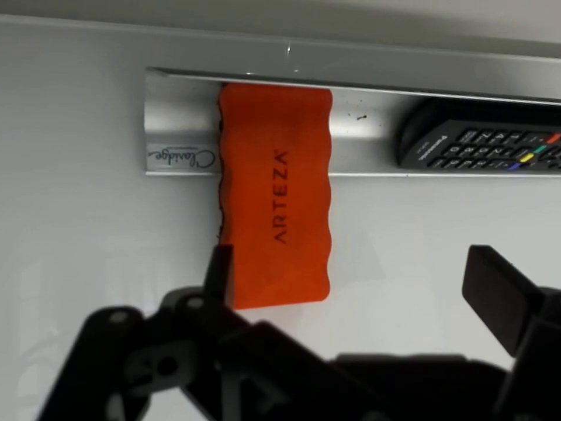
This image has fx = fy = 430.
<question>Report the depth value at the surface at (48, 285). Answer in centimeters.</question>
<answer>The surface at (48, 285) sits about 22.2 cm away.</answer>
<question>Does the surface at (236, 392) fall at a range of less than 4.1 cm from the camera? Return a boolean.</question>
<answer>False</answer>
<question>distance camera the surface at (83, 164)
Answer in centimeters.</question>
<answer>Roughly 23.0 cm.</answer>
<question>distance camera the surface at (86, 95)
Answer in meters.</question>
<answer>Close to 0.235 m.</answer>
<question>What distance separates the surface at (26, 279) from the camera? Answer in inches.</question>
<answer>About 8.6 in.</answer>
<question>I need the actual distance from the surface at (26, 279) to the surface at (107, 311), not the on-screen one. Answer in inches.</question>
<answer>Best guess: 5.7 in.</answer>
